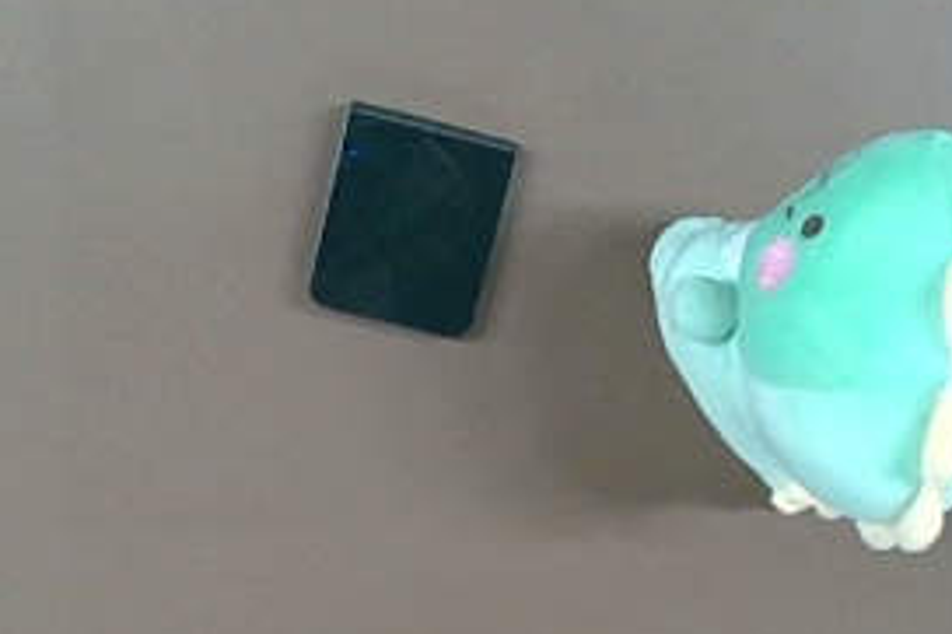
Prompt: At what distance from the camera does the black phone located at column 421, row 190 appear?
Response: Looks like 56 cm.

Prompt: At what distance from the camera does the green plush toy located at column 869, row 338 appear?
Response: Looks like 41 cm.

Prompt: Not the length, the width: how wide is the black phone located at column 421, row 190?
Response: Approximately 7 cm.

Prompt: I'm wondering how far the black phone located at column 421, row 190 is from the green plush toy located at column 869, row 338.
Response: Approximately 21 cm.

